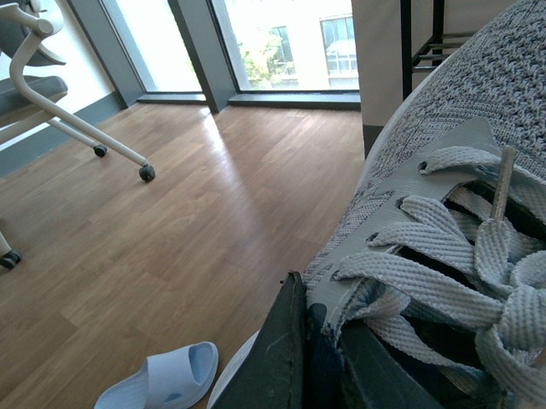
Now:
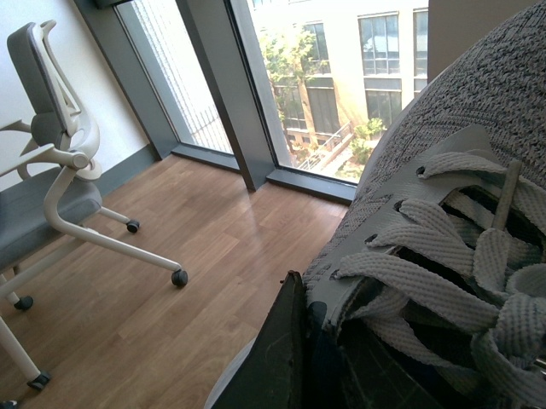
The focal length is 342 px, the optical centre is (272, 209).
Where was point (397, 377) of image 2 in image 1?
on the gripper
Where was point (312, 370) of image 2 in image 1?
on the gripper
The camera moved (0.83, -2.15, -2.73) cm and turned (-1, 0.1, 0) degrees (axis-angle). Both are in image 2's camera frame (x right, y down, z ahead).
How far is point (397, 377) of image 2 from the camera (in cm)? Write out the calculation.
Match in image 1: it moves with the camera, so can't triangulate
Depth ≈ 6.1 cm
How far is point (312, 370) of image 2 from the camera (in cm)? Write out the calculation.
Match in image 1: it moves with the camera, so can't triangulate
Depth ≈ 7.0 cm
